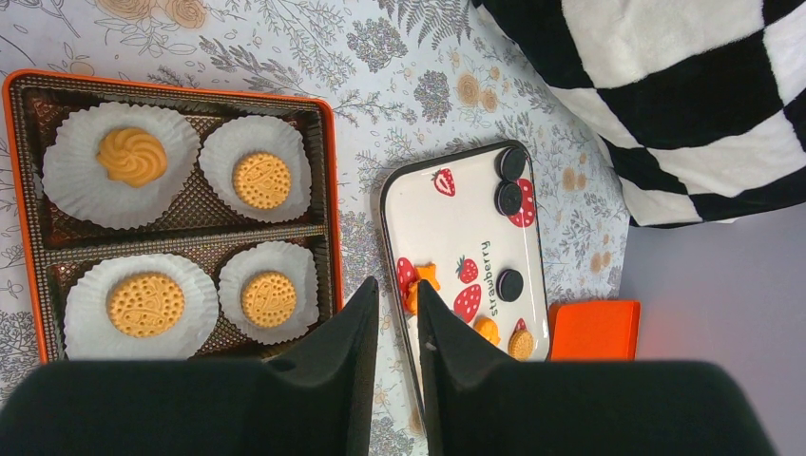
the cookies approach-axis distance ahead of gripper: 172 millimetres
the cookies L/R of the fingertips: left
